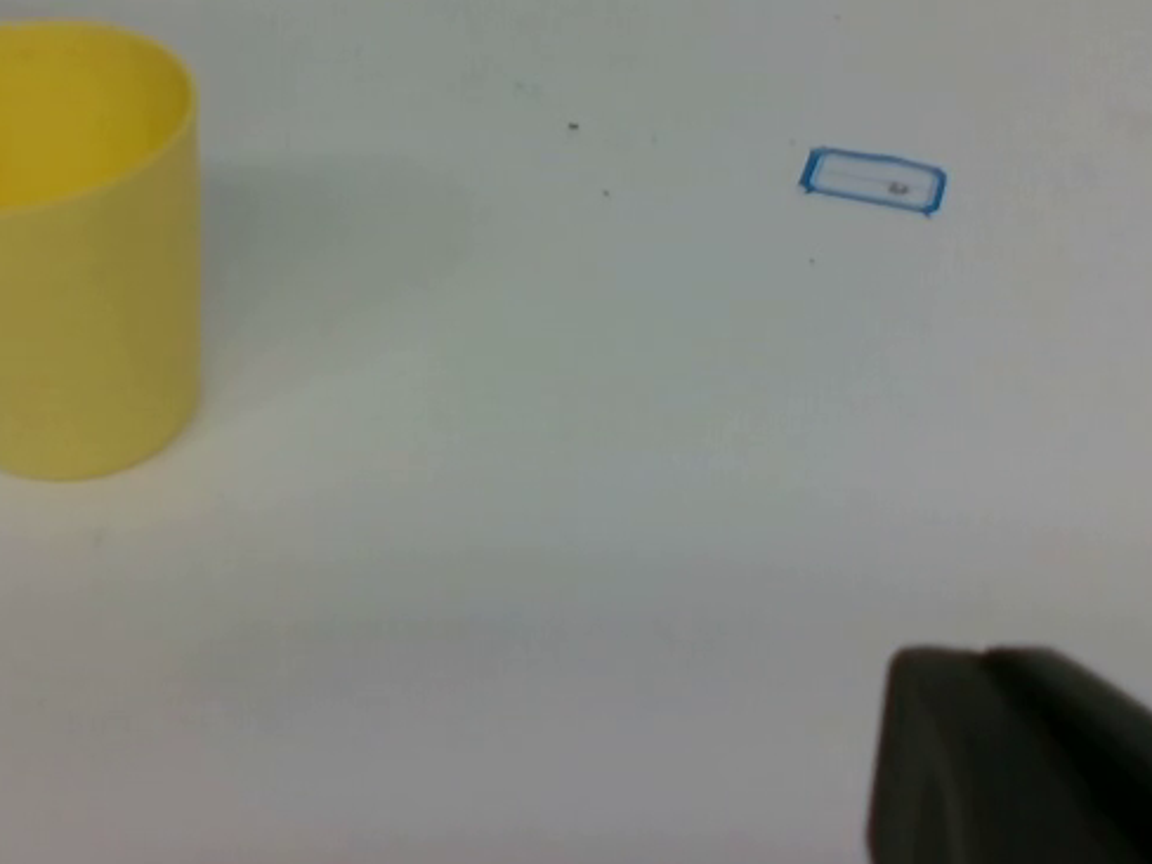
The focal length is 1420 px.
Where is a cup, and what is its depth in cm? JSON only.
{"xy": [24, 244], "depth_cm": 26.9}
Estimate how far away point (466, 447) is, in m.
0.317
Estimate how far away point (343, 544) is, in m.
0.298
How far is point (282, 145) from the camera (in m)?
0.415
